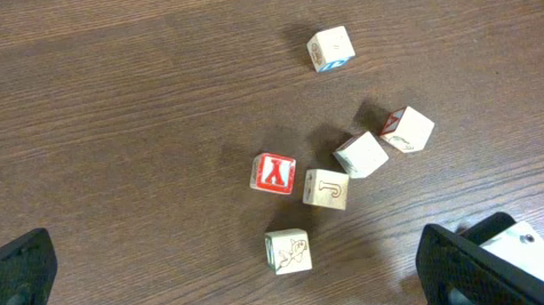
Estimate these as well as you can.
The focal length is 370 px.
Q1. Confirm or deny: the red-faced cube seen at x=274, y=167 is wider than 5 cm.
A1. no

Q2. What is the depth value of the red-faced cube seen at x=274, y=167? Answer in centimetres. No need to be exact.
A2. 31 cm

